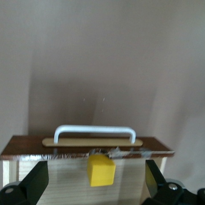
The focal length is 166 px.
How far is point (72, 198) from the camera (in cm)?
37.8
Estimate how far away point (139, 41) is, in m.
0.440
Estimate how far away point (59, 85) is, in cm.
41.9
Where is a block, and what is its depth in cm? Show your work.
Position in the image: (100, 170)
Edges: (86, 170), (115, 170)
Apparent span = 115 - 86 = 29 px
Real span ≈ 5.8 cm
Distance = focal length · real span / apparent span = 166 · 5.8 / 29 = 33.2 cm
